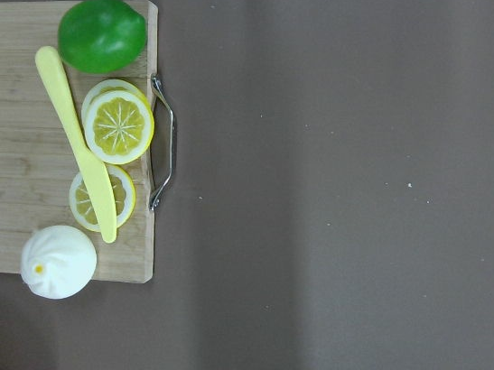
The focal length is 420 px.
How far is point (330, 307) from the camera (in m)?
0.353
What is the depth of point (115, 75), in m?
0.350
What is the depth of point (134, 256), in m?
0.355
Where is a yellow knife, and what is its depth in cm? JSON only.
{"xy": [49, 63], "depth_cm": 35.0}
